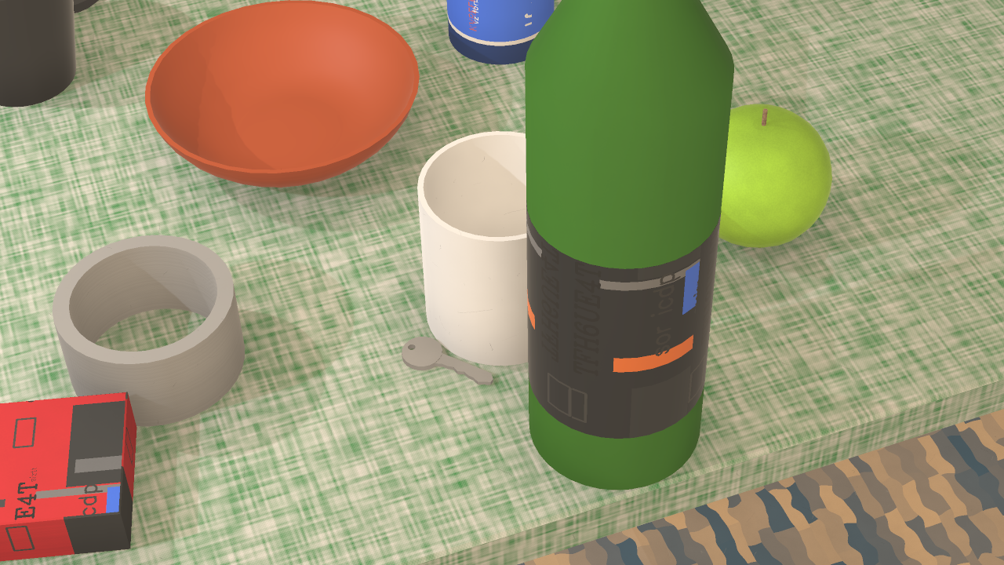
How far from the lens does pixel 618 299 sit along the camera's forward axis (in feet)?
2.57

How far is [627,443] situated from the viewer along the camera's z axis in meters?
0.85

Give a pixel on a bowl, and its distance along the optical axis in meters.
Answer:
[282, 92], 1.097 meters

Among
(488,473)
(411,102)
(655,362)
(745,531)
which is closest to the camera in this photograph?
(655,362)

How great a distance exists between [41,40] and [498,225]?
0.31 m

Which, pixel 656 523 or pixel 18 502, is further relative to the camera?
pixel 656 523

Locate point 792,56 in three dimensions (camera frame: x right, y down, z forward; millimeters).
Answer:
(184, -143, 1119)

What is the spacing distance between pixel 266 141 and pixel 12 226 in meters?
0.16

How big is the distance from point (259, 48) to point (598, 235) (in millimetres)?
415

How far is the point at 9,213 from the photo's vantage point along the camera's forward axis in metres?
1.03

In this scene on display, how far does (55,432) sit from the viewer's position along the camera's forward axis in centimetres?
87.3

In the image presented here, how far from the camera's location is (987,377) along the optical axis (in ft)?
3.04

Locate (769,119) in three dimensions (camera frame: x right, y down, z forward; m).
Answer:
(0.145, -0.088, 0.961)

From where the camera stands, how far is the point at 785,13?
1151 millimetres

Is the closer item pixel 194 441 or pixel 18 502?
pixel 18 502

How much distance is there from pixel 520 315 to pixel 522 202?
0.256ft

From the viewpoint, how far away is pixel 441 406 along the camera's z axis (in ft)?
3.02

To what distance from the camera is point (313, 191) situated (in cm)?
103.8
